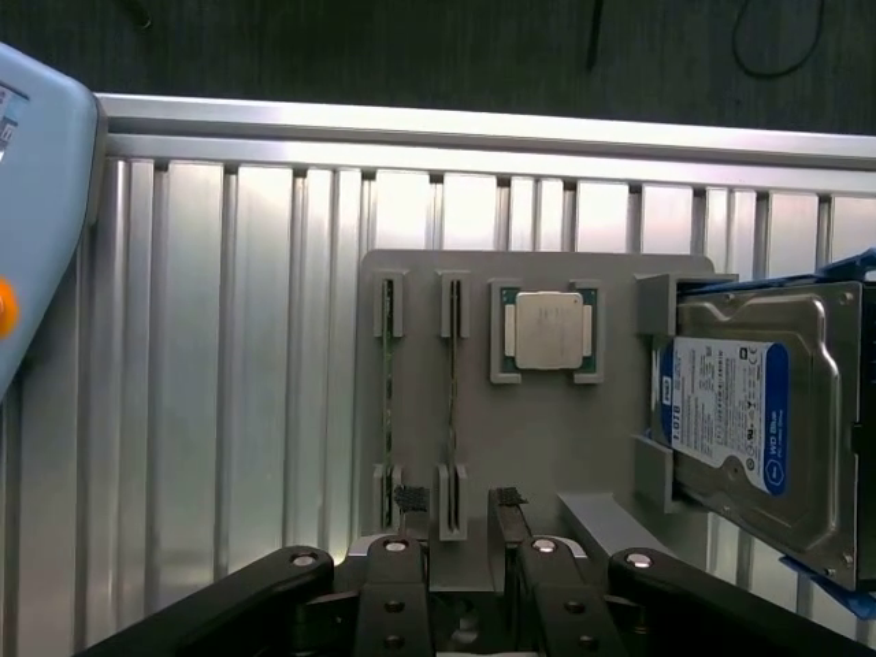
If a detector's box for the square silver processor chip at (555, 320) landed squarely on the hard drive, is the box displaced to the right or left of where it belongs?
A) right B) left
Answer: A
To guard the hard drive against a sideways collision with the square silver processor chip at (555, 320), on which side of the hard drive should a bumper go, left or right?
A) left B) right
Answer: A
